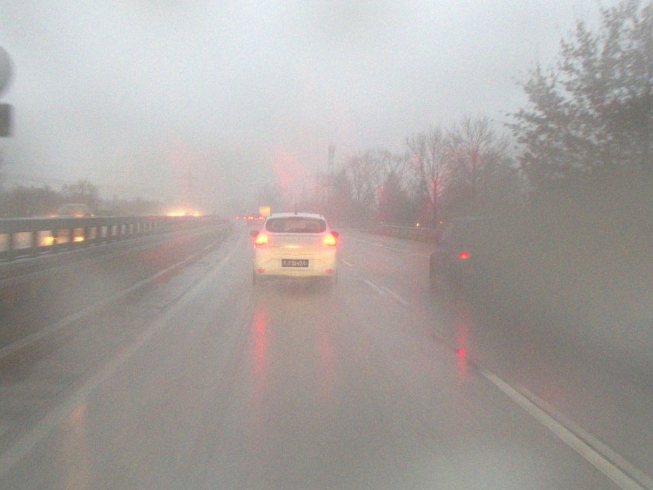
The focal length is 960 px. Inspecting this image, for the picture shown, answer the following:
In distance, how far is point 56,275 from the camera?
53.4ft

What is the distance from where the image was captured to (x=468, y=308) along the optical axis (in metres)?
17.5

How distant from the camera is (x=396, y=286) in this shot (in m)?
17.6

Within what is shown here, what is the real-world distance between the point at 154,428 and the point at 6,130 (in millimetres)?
6670

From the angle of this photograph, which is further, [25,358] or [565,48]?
[565,48]

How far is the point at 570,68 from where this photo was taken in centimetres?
4336

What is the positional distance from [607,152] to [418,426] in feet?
111

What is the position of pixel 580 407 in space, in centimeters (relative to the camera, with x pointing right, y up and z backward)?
(202, -123, -775)

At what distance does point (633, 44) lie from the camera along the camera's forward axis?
39951 mm

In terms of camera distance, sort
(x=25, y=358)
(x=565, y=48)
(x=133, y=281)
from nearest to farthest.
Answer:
1. (x=25, y=358)
2. (x=133, y=281)
3. (x=565, y=48)

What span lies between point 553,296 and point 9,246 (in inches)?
372

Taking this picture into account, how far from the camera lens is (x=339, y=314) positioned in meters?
18.2

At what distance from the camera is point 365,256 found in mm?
18070

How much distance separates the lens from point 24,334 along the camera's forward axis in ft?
35.1

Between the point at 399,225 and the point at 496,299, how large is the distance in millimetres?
2159

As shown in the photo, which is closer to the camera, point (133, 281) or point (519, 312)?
point (519, 312)

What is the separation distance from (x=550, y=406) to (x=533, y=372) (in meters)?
9.85

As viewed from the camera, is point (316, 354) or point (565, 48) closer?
point (316, 354)

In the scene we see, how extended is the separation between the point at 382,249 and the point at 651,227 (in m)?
27.4

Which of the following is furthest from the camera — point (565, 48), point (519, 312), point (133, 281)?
point (565, 48)

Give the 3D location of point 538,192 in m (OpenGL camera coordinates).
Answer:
(3.85, 0.92, -17.50)

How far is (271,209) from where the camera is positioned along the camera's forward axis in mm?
18202

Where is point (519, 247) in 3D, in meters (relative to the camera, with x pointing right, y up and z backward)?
(3.51, -0.04, -17.57)
